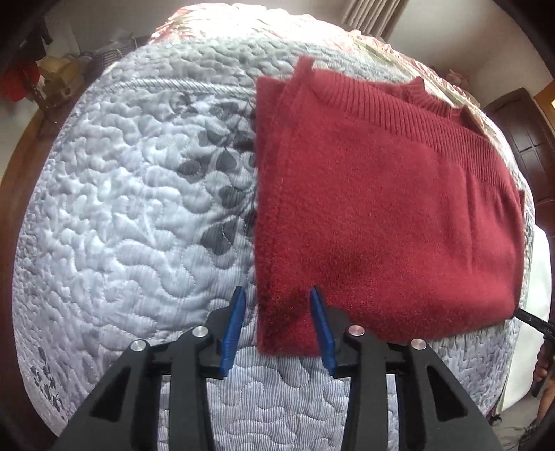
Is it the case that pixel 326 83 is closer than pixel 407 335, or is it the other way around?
pixel 407 335

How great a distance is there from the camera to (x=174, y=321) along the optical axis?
12.6cm

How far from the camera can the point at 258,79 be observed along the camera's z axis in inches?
6.81

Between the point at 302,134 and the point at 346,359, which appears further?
the point at 302,134

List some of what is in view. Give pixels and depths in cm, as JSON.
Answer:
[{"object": "quilt", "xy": [139, 215], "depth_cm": 13.9}]

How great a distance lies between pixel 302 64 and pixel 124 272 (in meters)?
0.246

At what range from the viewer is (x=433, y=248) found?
0.166 m

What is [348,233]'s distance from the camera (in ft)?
0.501

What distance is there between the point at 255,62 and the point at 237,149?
0.134 meters

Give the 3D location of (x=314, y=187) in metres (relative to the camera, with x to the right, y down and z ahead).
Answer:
(0.027, -0.036, 0.154)

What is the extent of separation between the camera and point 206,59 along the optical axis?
0.178 m

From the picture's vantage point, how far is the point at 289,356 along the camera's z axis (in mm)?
140

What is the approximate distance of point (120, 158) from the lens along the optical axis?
15.5 centimetres

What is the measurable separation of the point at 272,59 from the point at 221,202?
20.3 cm

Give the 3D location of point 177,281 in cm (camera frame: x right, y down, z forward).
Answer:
(-7.1, 3.2, 13.7)

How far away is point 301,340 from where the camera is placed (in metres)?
0.133

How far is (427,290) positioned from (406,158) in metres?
0.132

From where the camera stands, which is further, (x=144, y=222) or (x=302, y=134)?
(x=302, y=134)
